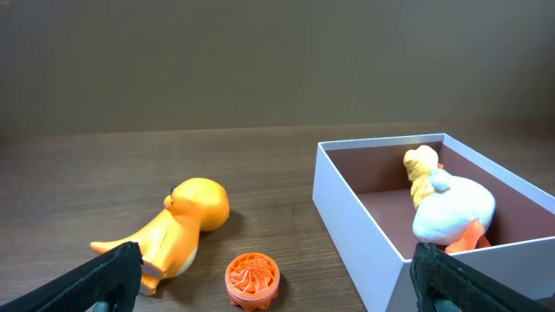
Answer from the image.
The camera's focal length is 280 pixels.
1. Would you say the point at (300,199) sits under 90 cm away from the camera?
yes
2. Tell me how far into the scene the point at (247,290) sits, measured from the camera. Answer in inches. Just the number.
10.0
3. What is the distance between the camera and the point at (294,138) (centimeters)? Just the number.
58.6
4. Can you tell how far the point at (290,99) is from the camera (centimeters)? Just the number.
61.6
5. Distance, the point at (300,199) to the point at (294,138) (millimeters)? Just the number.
206
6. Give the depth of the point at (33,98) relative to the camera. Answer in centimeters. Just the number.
54.3
